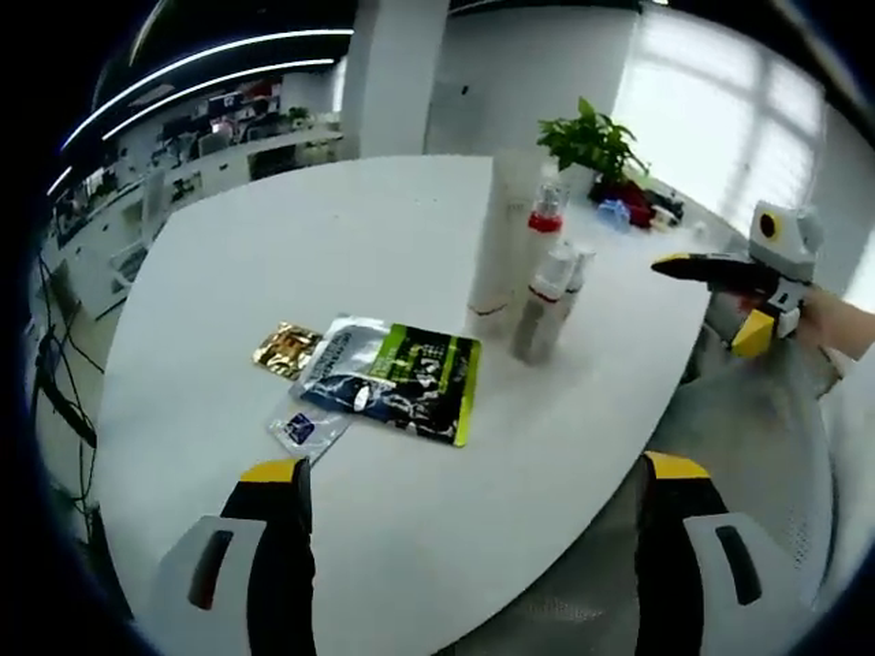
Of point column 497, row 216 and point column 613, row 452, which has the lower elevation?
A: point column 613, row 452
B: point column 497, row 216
A: point column 613, row 452
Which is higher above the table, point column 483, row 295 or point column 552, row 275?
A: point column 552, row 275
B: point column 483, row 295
A: point column 552, row 275
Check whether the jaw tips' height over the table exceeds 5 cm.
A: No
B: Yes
B: Yes
